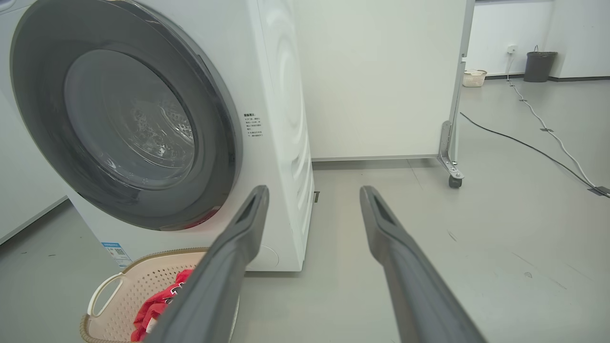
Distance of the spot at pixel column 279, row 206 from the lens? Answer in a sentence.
From the lens, the spot at pixel column 279, row 206 is about 54.9cm away.
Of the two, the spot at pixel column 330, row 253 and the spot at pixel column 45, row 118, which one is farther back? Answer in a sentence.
Ranking the spot at pixel column 330, row 253 and the spot at pixel column 45, row 118 by depth, the farther comes out as the spot at pixel column 330, row 253.
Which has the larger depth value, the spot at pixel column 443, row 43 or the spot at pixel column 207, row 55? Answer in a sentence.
Comparing the spot at pixel column 443, row 43 with the spot at pixel column 207, row 55, the object at greater depth is the spot at pixel column 443, row 43.
